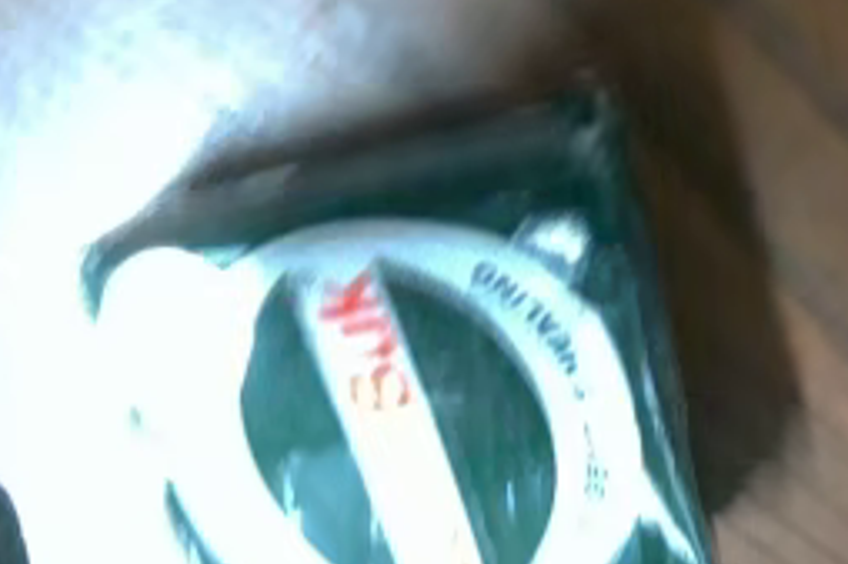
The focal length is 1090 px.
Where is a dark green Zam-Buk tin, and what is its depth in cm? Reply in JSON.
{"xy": [382, 315], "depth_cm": 11.5}
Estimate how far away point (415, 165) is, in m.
0.119
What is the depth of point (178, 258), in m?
0.119
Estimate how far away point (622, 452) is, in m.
0.116
